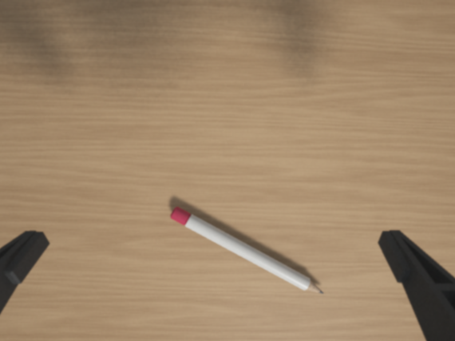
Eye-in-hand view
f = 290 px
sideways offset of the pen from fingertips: Right 9 mm.
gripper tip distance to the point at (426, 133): 131 mm.
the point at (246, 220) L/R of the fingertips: Right.
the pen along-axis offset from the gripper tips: 37 mm.
